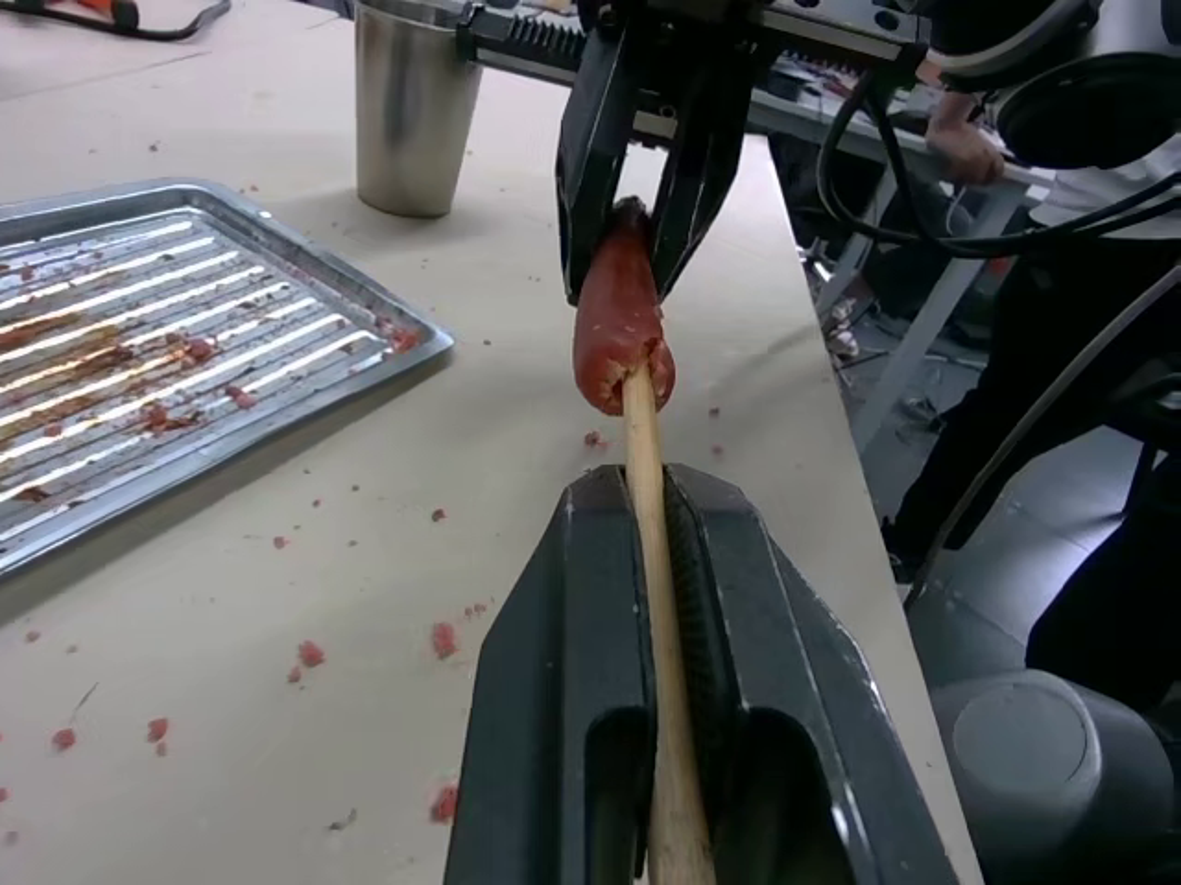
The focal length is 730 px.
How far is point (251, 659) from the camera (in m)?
0.162
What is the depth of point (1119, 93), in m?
0.262
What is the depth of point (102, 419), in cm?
20.2
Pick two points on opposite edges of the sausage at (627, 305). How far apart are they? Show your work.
Real size ~ 1.6 cm
Endpoints: (577, 315), (657, 300)
Size in pixels = sqrt((657 - 577)**2 + (315 - 300)**2) = 81 px
